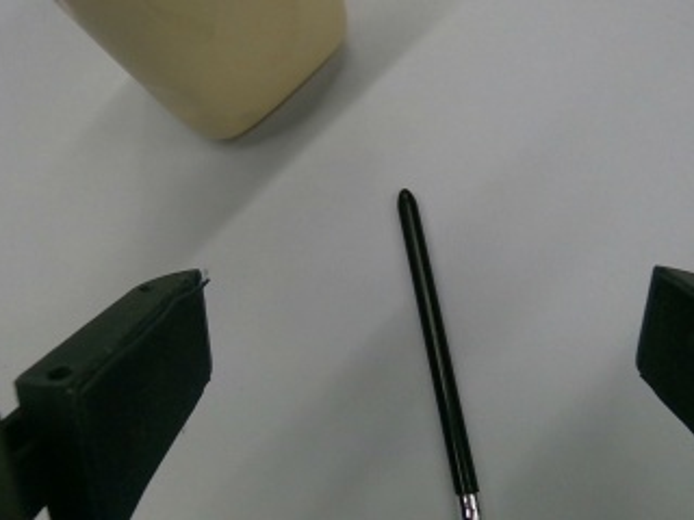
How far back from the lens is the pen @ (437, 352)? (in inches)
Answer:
6.1 in from the camera.
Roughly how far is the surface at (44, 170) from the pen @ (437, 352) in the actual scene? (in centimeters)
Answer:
approx 19.5 cm
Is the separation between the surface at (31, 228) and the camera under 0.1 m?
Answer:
no
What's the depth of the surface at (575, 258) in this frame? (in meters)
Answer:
Somewhere near 0.153 m.
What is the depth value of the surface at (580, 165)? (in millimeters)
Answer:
Approximately 162 mm.
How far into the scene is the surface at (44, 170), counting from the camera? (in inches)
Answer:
8.7 in or so.
